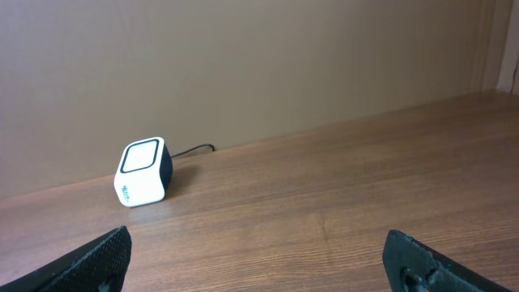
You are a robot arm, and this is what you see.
How distant is the white barcode scanner from the gripper fingertips? Answer in a sentence.
The gap between the jaw tips and the white barcode scanner is about 43.9 cm.

